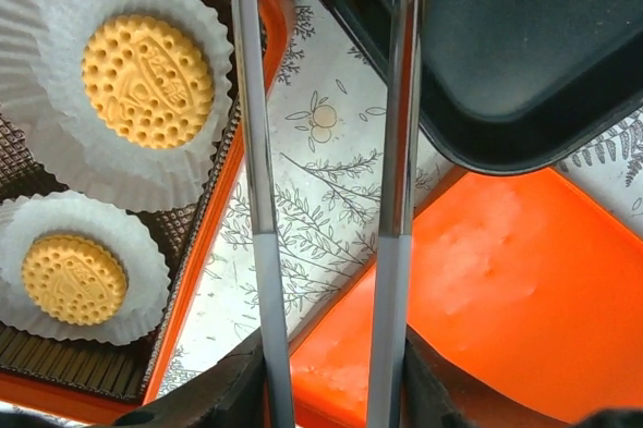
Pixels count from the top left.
1. one word, left or right: which side of the round cookie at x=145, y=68 is the black tray at x=543, y=68 on in the picture? Return JSON.
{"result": "right"}
2. Would 14 centimeters of travel straight ahead put the fingertips further forward than the black tray at x=543, y=68? Return JSON.
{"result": true}
